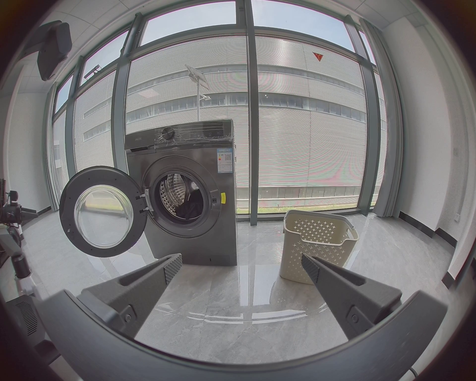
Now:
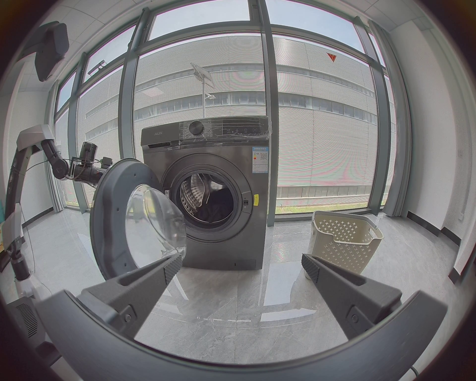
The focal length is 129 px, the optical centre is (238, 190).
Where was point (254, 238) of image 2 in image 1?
[226, 235]
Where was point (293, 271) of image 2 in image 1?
[268, 269]
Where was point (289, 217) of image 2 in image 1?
[275, 216]
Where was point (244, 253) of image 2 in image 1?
[217, 249]
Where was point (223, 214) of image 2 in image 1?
[199, 212]
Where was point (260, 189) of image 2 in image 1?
[227, 188]
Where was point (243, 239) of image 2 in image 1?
[214, 236]
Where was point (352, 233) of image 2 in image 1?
[330, 233]
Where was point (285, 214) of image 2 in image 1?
[269, 214]
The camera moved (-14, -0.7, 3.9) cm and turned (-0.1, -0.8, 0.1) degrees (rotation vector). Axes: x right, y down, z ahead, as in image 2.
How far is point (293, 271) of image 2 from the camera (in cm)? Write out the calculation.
Same point in image 1: (268, 269)
Lens distortion: too large to triangulate
Depth by eye ≈ 67.6 cm
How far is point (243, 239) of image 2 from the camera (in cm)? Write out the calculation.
Same point in image 1: (214, 236)
Lens distortion: small
Without the rotation = (214, 236) rotated by (0.1, 0.8, -0.1) degrees = (216, 236)
Disparity in x = 216 − 243 = -27 px
Pixels from centre = 216 − 238 = -22 px
Depth = (focal length × move right − pixels from centre × move ahead) / disparity = (129 × (-14) − (-22) × 3.9) / (-27) = (-1806 − (-85.8)) / (-27) = -1720.2 / (-27) = 63.7 cm
